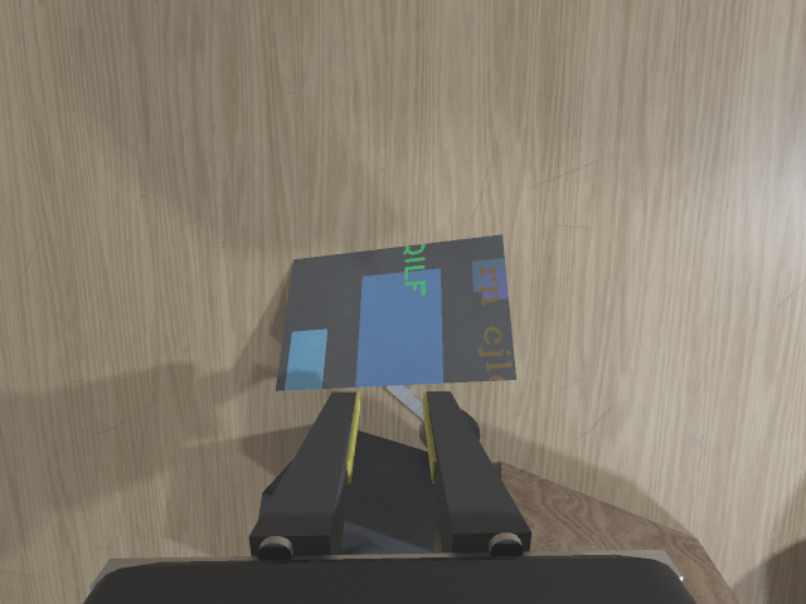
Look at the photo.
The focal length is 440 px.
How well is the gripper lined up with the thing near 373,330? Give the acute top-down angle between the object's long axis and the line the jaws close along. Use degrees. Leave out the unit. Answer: 7
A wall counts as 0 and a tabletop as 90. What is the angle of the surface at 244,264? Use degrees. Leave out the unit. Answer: 90
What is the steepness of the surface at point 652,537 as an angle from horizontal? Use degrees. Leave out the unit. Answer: 90
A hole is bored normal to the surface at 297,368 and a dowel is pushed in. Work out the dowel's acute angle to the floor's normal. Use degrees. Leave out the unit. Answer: 33
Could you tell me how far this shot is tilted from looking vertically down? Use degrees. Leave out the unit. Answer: 15
